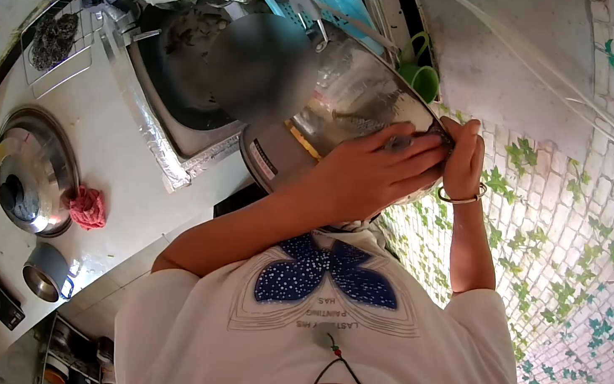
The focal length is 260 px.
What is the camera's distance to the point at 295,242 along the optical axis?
0.292 meters

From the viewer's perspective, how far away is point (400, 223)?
1303 mm

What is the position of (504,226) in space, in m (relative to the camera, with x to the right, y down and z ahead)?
(0.535, 0.094, 0.550)

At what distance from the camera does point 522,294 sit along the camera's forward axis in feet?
1.773

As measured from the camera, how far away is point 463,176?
0.780 ft

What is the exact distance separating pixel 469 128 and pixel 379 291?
186 millimetres

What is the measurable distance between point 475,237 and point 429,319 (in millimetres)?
134

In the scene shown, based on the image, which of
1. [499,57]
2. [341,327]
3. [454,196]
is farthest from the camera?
[499,57]

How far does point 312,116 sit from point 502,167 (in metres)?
0.490

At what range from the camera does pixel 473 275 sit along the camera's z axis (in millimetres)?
310

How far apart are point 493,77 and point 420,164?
356 mm

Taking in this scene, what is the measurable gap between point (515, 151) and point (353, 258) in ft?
1.476

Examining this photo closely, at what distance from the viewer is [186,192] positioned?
1.715 feet

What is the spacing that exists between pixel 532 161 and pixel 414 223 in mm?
782

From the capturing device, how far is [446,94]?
1.795 feet

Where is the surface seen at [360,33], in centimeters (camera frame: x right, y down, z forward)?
(12.0, -37.2, 51.5)

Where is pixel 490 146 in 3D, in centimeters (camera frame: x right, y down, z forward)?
(43.0, -10.9, 49.0)

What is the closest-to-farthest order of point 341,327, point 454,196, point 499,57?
point 341,327 < point 454,196 < point 499,57

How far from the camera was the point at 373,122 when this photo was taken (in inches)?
9.65

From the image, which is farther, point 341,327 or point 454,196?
point 454,196

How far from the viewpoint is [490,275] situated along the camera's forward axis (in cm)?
31.0

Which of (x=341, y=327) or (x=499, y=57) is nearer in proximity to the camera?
(x=341, y=327)
